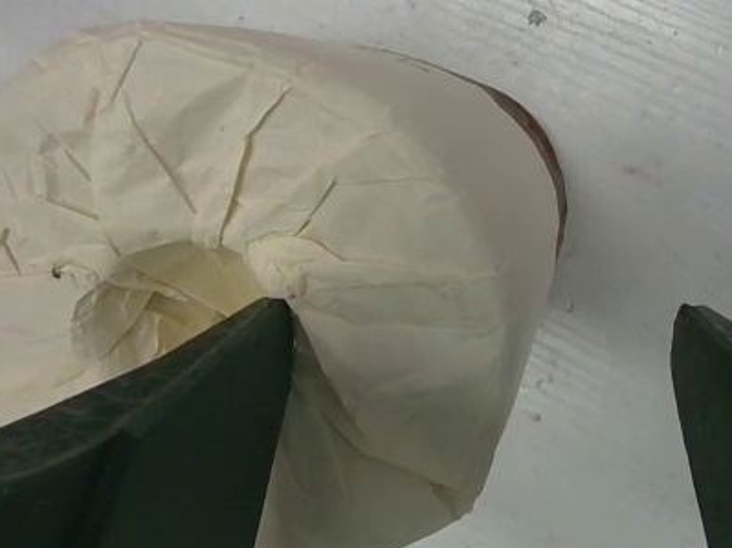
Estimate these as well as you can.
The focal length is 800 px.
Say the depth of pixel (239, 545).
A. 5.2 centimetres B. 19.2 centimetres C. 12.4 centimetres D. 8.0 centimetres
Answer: C
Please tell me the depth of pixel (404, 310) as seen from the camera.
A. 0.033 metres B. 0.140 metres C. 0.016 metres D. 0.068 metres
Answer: B
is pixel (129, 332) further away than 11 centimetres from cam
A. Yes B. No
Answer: A
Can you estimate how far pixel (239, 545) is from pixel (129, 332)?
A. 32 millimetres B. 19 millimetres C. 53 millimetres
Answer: C
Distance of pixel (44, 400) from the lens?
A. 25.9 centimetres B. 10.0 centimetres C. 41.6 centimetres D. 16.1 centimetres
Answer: D
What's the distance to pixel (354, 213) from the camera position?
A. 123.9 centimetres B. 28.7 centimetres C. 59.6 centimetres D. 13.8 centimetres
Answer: D
